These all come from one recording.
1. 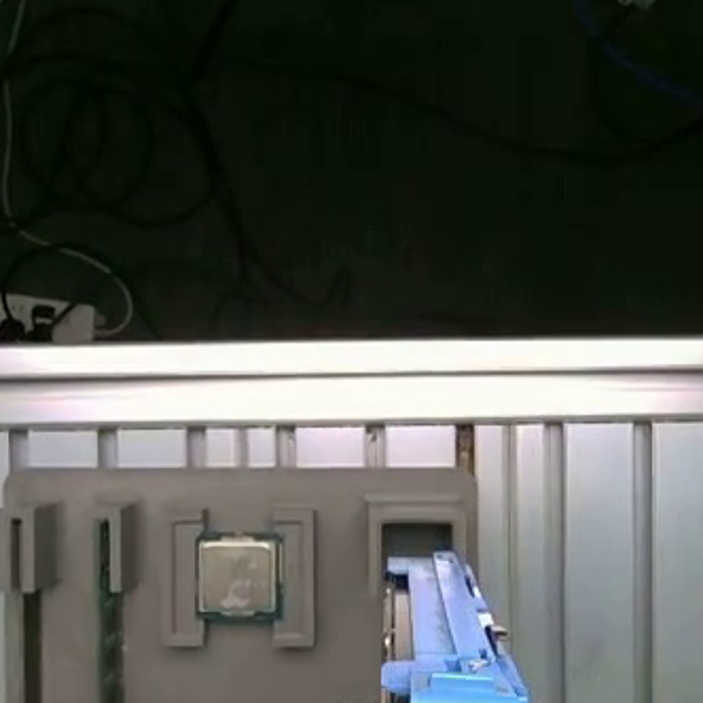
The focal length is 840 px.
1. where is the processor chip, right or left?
left
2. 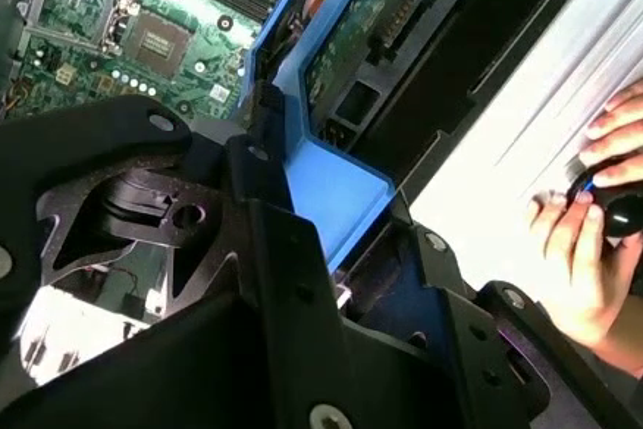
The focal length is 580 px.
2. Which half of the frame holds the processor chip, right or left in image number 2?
left
